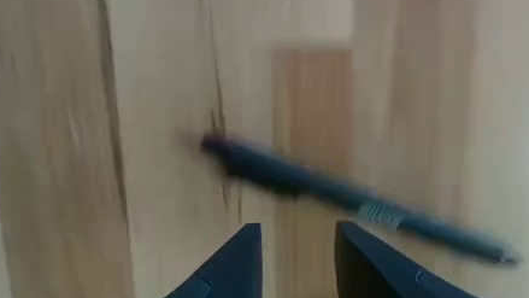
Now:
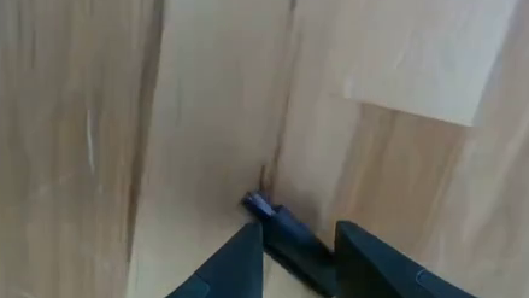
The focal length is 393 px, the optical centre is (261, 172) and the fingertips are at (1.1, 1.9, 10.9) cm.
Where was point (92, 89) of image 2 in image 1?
[67, 90]
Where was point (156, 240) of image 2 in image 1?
[145, 196]
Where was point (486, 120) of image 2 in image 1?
[359, 35]
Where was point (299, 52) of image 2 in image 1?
[214, 21]
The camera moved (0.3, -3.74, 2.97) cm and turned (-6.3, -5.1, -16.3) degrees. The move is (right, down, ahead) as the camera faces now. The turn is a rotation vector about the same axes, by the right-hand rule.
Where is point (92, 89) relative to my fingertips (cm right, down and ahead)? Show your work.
Same point in image 1: (67, 90)
Lens distortion: small
Without the rotation = (67, 90) rotated by (6.3, 5.1, 16.3) degrees = (139, 1)
Disparity in y = 1 - 89 = -88 px
Pixels from centre = 1 - 172 = -171 px
Depth = (focal length · move down - pixels from centre · move ahead) / disparity = (393 · (-3.74) - (-171) · 2.97) / (-88) = (-1469.82 - (-507.87)) / (-88) = -961.95 / (-88) = 10.9 cm
Right of the camera = (x - centre x) · depth / focal length = (92 - 261) · 10.9 / 393 = -4.7 cm
Down from the camera = (y - centre y) · depth / focal length = (89 - 172) · 10.9 / 393 = -2.3 cm
From the fingertips = (right, down, depth) - fingertips = (-4.7, -2.3, 10.9) - (1.1, 1.9, 10.9) = (-5.8, -4.2, 0.0) cm
Between the fingers? no
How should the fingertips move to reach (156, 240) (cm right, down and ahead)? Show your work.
Same point in image 1: (145, 196)
Lens distortion: small
Without the rotation = (145, 196) rotated by (6.3, 5.1, 16.3) degrees = (185, 125)
Disparity in y = 125 - 240 = -115 px
Pixels from centre = 125 - 172 = -47 px
Depth = (focal length · move down - pixels from centre · move ahead) / disparity = (393 · (-3.74) - (-47) · 2.97) / (-115) = (-1469.82 - (-139.59)) / (-115) = -1330.23 / (-115) = 11.6 cm
Right of the camera = (x - centre x) · depth / focal length = (156 - 261) · 11.6 / 393 = -3.1 cm
Down from the camera = (y - centre y) · depth / focal length = (240 - 172) · 11.6 / 393 = 2.0 cm
From the fingertips = (right, down, depth) - fingertips = (-3.1, 2.0, 11.6) - (1.1, 1.9, 10.9) = (-4.2, 0.1, 0.7) cm
Between the fingers? maybe
